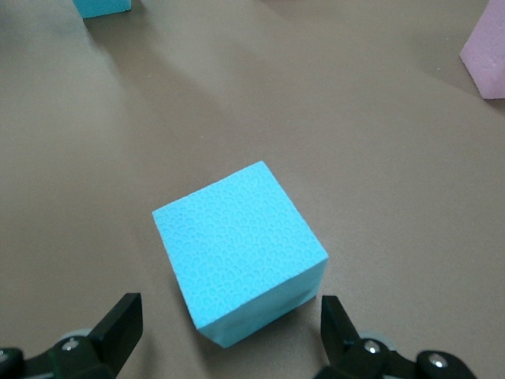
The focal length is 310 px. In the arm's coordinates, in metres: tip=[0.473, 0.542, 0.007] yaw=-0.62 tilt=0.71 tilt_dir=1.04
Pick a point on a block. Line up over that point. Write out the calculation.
Block: at (248, 260)
Where the gripper would land: (234, 301)
Gap right in the image ≈ 0.012 m
Gap up in the image ≈ 0.005 m
Image right, in the arm's axes = (cos(yaw), sin(yaw)) = (cos(-0.62), sin(-0.62)) = (0.814, -0.581)
Image up, in the arm's axes = (-sin(yaw), cos(yaw)) = (0.581, 0.814)
Move = gap right · image right + gap up · image up = 0.012 · (0.814, -0.581) + 0.005 · (0.581, 0.814) = (0.013, -0.003) m
New position = tip + move = (0.473, 0.542) + (0.013, -0.003) = (0.486, 0.539) m
Distance to move = √(0.013² + (-0.003)²) = 0.013 m
Lined up before the move (within 0.02 m)? 0.013 < 0.02, so yes
